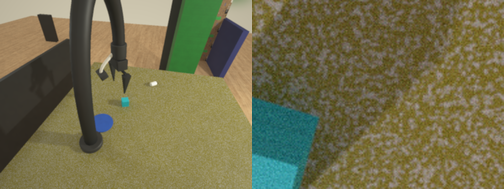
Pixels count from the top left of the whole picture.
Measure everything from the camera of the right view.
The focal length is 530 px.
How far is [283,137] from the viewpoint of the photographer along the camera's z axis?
0.532 ft

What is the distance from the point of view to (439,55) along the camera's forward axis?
0.559 feet

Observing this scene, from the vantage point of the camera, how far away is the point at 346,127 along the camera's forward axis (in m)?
0.182

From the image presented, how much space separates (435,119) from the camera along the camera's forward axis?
17.9 centimetres
